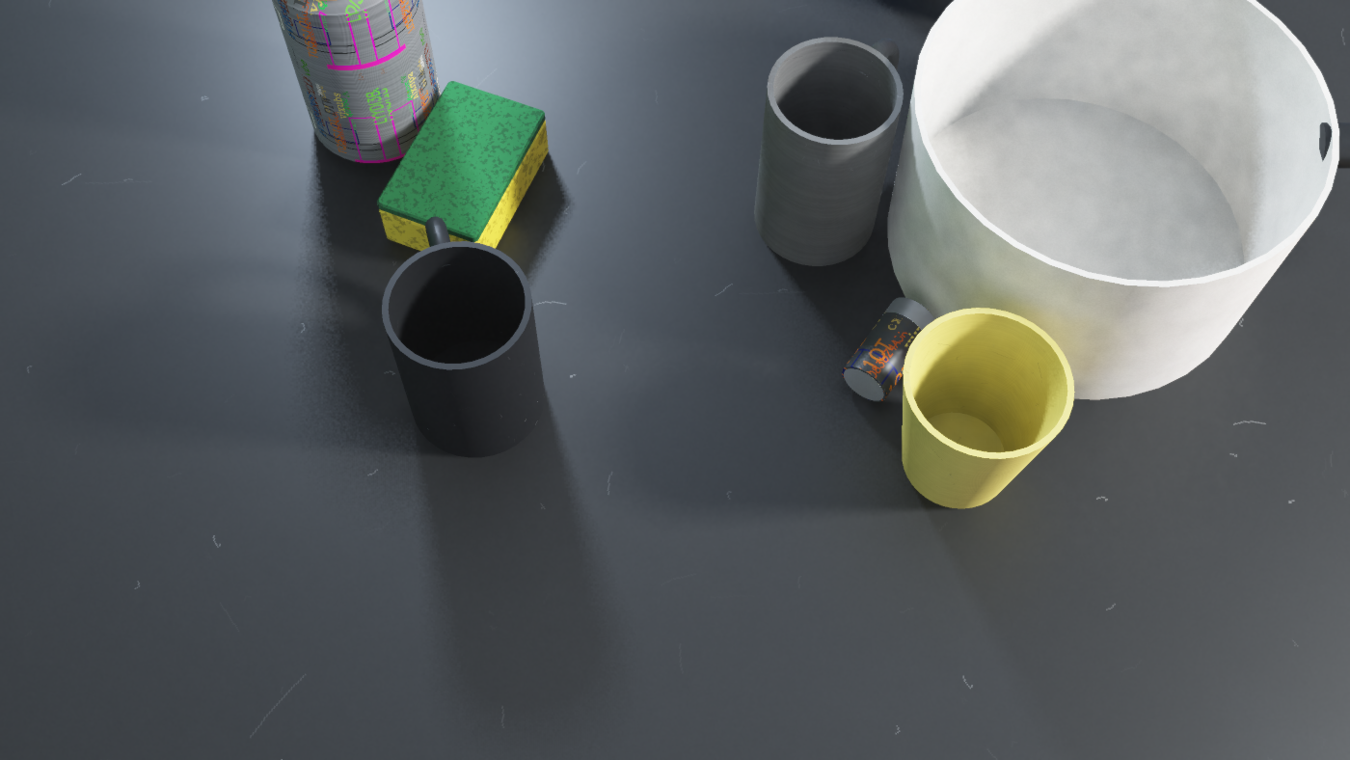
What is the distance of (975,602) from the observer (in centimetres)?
71.2

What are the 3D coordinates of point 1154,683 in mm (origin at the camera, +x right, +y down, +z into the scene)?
(223, 141, 694)

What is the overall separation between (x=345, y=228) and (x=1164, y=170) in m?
0.451

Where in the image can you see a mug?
[819, 175]

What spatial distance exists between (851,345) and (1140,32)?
0.228 m

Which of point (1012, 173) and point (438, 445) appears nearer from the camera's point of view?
point (438, 445)

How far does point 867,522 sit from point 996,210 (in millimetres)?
199

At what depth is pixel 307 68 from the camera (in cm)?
76.0

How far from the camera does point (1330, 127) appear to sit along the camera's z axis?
27.72 inches

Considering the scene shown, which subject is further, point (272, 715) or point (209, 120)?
point (209, 120)

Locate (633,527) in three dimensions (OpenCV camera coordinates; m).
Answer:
(-0.020, 0.072, 0.727)

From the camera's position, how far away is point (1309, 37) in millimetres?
878

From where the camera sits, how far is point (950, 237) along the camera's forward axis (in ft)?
2.320

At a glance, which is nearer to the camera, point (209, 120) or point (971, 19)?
point (971, 19)

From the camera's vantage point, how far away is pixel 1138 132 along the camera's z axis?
839mm

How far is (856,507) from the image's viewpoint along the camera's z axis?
0.734 meters

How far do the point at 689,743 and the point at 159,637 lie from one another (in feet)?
0.830

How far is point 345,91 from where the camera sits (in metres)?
0.765
